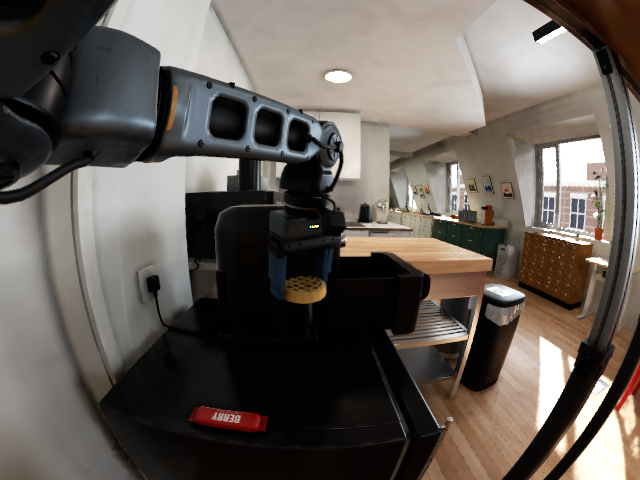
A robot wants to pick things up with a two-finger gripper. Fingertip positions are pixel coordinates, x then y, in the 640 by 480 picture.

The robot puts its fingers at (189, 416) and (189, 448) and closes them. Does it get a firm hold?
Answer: No

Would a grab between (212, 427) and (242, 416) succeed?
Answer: No

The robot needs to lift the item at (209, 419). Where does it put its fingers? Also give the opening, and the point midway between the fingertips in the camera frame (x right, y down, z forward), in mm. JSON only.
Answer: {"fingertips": [[224, 436], [232, 409]], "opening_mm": 60, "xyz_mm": [-137, 274, 298]}

